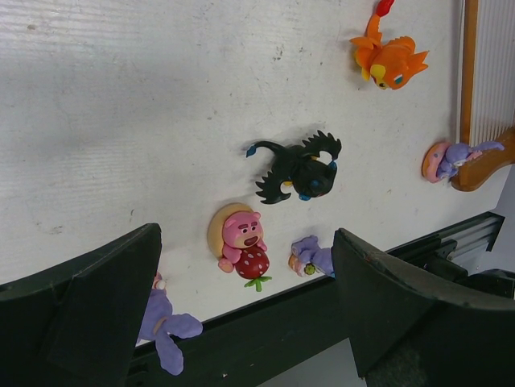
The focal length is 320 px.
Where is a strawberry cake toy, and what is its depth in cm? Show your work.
Pixel: (235, 231)
Edge pixels: (213, 253), (264, 244)
Apparent size = sqrt((264 - 213)**2 + (253 - 244)**2) = 52 px
Real size ~ 4.8 cm
Distance = focal length * real size / apparent size = 320 * 4.8 / 52 = 29.5 cm
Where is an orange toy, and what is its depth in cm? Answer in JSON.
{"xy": [392, 64], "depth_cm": 28.1}
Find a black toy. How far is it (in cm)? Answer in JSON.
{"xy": [295, 165], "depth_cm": 28.8}
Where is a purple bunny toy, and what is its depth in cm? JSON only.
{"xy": [159, 324], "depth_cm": 23.3}
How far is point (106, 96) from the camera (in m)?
0.213
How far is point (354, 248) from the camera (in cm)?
11.5
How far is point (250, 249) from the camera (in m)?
0.284
